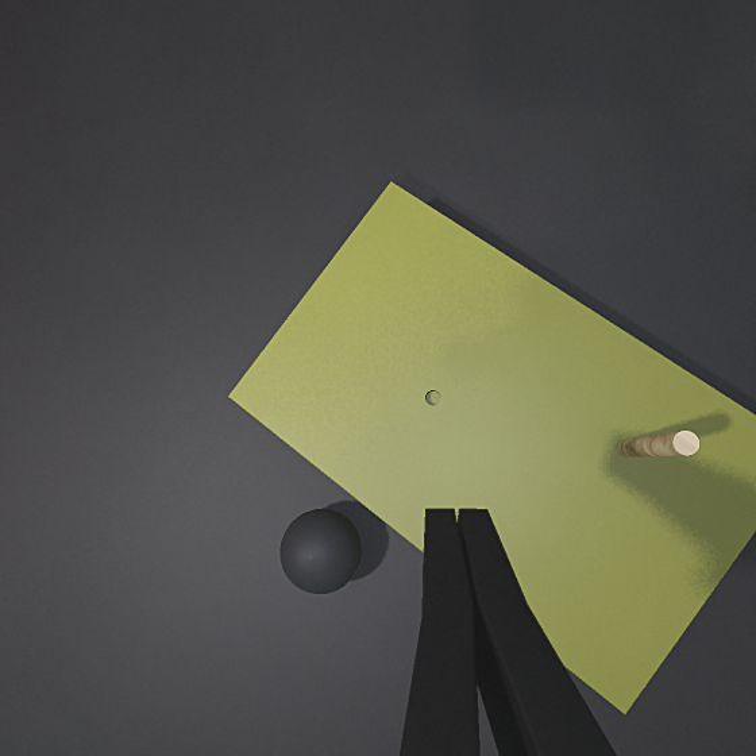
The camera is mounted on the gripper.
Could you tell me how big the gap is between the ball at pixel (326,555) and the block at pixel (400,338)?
14 millimeters

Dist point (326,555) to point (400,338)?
104 millimeters

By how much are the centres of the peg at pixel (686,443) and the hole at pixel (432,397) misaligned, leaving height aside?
84 millimeters

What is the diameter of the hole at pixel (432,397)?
7 millimeters

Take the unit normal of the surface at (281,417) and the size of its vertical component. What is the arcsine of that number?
90 degrees

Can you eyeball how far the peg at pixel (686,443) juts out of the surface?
65 millimeters

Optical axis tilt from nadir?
12 degrees

